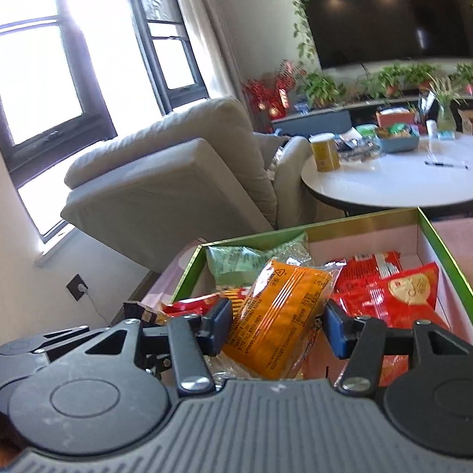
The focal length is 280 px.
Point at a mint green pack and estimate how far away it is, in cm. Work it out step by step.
Pixel: (237, 261)
Opposite edges: (209, 269), (309, 254)
Size in pixels = sqrt((309 - 209)**2 + (269 - 254)**2) = 101 px
Real size ~ 12.0 cm
Depth = focal length * real size / size in pixels = 280 * 12.0 / 101 = 33.3 cm
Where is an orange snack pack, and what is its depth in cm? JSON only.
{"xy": [281, 314], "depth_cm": 12.4}
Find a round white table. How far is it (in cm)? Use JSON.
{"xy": [403, 181], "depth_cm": 69.8}
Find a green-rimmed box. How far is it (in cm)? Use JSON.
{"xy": [458, 274], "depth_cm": 19.1}
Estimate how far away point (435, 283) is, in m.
0.210
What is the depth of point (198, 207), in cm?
55.9
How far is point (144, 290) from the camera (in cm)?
128.5
